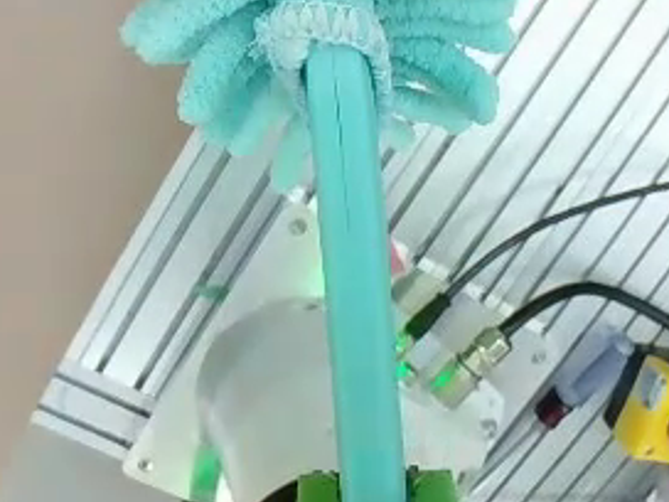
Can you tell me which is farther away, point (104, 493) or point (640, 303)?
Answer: point (104, 493)
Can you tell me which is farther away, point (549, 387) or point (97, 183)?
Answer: point (549, 387)
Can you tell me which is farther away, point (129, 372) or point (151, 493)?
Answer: point (151, 493)
